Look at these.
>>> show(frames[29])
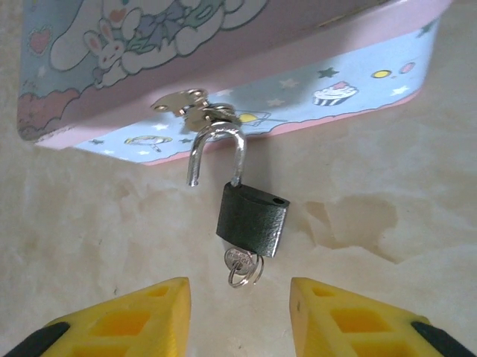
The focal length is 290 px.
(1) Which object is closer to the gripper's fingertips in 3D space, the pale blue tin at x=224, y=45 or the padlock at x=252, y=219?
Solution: the padlock
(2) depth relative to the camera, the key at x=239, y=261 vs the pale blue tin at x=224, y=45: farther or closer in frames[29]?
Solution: farther
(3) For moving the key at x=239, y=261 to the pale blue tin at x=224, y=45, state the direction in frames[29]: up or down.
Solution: up
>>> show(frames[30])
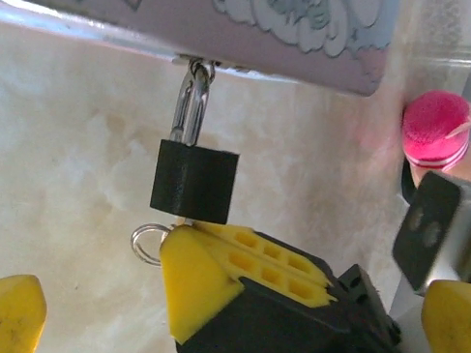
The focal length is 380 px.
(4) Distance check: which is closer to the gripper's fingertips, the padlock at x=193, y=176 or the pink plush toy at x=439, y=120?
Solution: the padlock
